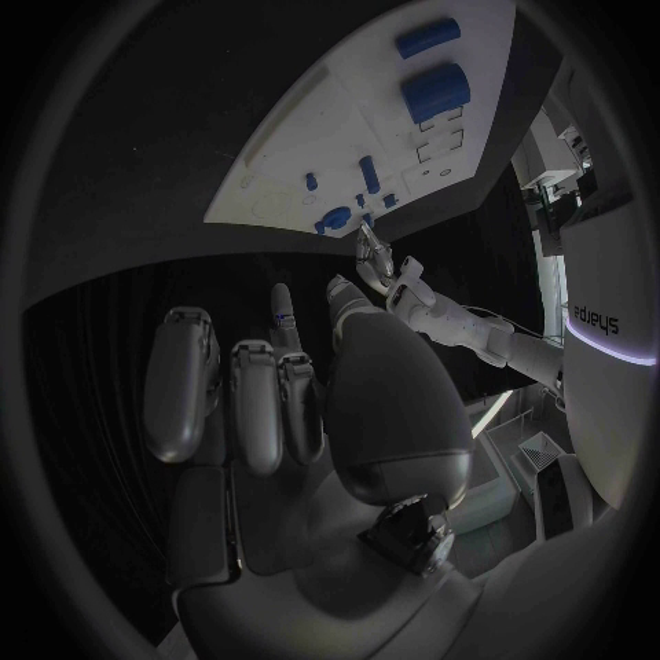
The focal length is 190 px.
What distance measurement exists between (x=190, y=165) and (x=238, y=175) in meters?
0.055

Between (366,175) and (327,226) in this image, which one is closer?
(366,175)

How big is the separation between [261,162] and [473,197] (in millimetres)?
624

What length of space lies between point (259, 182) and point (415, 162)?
24.5 centimetres

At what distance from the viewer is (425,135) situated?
15.6cm

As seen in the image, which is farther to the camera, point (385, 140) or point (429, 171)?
point (429, 171)

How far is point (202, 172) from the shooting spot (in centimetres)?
14.6

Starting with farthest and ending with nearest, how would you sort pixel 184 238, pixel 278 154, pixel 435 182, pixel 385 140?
1. pixel 435 182
2. pixel 184 238
3. pixel 385 140
4. pixel 278 154

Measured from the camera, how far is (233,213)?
0.757 feet

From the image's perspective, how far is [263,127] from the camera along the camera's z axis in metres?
0.126

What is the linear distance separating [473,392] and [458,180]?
1323 millimetres

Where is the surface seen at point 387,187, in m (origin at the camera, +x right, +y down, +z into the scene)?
(0.113, -0.206, 0.291)

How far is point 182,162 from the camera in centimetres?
12.1

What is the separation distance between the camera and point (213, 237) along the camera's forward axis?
0.272 metres

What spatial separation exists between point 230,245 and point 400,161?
12.96 inches

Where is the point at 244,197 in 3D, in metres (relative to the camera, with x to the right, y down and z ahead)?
(-0.109, -0.140, 0.208)

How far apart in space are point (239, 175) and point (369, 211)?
1.002 feet

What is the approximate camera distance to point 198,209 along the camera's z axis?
19.4 cm

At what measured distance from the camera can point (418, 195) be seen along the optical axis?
1.158 ft

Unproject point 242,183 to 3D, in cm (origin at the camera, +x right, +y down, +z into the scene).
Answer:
(-10.0, -14.0, 18.4)

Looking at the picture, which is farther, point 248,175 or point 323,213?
point 323,213

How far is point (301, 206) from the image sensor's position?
0.947ft

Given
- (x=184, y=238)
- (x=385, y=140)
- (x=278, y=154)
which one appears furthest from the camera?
(x=184, y=238)
